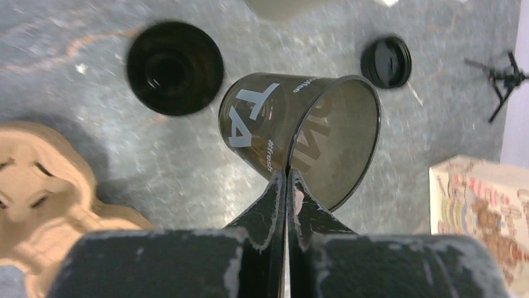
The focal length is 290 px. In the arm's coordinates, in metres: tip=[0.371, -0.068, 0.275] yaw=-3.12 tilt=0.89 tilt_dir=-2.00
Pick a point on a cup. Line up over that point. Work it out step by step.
Cup: at (299, 121)
Spot straight below the gripper: (260, 161)
Gap right in the picture ~ 0.003 m
Gap up in the picture ~ 0.027 m
Picture right, in the arm's axes = (cos(yaw), sin(yaw)) = (cos(-3.12), sin(-3.12)) = (-1.000, -0.022)
Picture up, in the arm's axes = (-sin(yaw), cos(yaw)) = (0.022, -1.000)
Move = gap right * picture right + gap up * picture up = 0.003 * (-1.000, -0.022) + 0.027 * (0.022, -1.000) = (-0.002, -0.027) m
Goal = tip + move = (0.371, -0.068) + (-0.002, -0.027) = (0.369, -0.095) m
Distance to move = sqrt((-0.002)**2 + (-0.027)**2) = 0.027 m
Lined up before the move (within 0.02 m)? 0.027 >= 0.02, so no
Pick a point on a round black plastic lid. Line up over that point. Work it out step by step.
Round black plastic lid: at (175, 68)
Spot straight below the gripper: (260, 161)
Gap right in the picture ~ -0.026 m
Gap up in the picture ~ 0.073 m
Picture right, in the arm's axes = (cos(yaw), sin(yaw)) = (cos(-3.12), sin(-3.12)) = (-1.000, -0.022)
Picture up, in the arm's axes = (-sin(yaw), cos(yaw)) = (0.022, -1.000)
Move = gap right * picture right + gap up * picture up = -0.026 * (-1.000, -0.022) + 0.073 * (0.022, -1.000) = (0.028, -0.072) m
Goal = tip + move = (0.371, -0.068) + (0.028, -0.072) = (0.399, -0.140) m
Distance to move = sqrt(0.028**2 + (-0.072)**2) = 0.077 m
Lined up before the move (within 0.02 m)? 0.077 >= 0.02, so no
